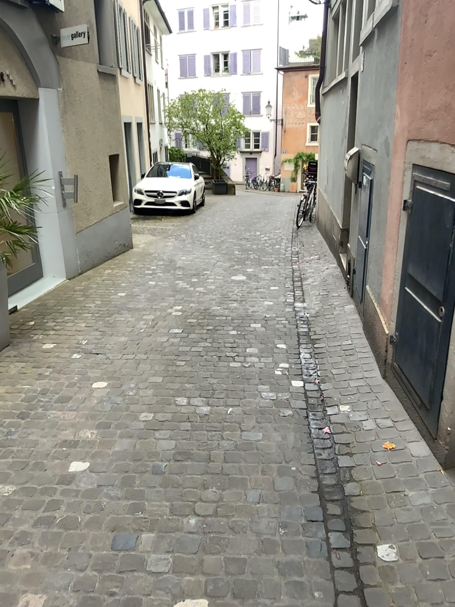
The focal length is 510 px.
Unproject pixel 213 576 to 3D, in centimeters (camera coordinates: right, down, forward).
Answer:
(-5, 103, 187)

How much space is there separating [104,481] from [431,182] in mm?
2151

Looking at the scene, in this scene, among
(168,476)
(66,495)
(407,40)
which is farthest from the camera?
(407,40)

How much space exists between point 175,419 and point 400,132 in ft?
6.91

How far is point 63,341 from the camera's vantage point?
4.16 m

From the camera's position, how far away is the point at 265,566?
6.29 feet

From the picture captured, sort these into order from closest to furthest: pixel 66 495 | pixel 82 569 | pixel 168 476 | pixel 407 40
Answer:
pixel 82 569, pixel 66 495, pixel 168 476, pixel 407 40

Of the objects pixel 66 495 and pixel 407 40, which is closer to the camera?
pixel 66 495

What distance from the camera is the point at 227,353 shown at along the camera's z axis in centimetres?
394

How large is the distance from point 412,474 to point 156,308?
3.08 meters

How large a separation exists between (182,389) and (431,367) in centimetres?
159

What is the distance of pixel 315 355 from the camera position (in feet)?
12.7

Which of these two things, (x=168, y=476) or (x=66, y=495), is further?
(x=168, y=476)

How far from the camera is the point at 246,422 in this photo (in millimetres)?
2967

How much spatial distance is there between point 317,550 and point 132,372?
197 centimetres

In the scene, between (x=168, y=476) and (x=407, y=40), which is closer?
(x=168, y=476)

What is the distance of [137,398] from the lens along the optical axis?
10.6 ft

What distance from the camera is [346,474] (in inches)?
96.6

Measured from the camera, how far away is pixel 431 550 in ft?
6.41

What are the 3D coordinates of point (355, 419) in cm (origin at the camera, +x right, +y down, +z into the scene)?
(75, 71, 293)

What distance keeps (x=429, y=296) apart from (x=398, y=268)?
544mm

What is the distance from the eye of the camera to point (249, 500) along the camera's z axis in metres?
2.29

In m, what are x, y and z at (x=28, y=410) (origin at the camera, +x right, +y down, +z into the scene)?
(-1.21, 0.69, 3.08)
